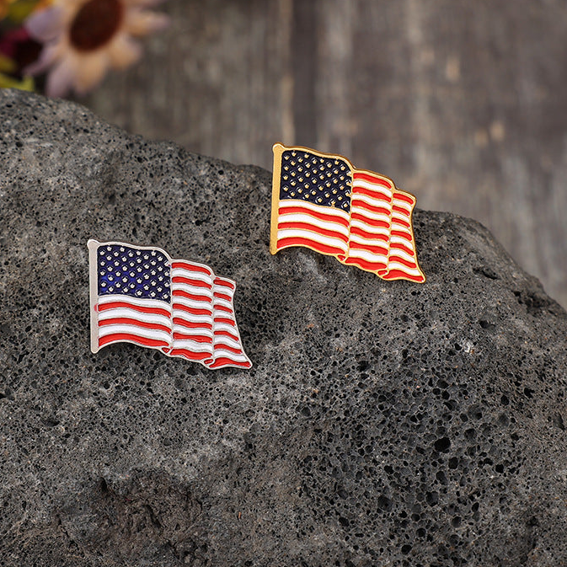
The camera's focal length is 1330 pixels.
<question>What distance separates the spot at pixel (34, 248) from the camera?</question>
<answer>176 millimeters</answer>
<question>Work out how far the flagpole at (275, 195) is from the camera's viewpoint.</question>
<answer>180 millimeters</answer>
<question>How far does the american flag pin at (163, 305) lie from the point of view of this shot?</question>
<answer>173 millimeters</answer>
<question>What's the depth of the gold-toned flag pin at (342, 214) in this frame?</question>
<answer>181 millimeters</answer>
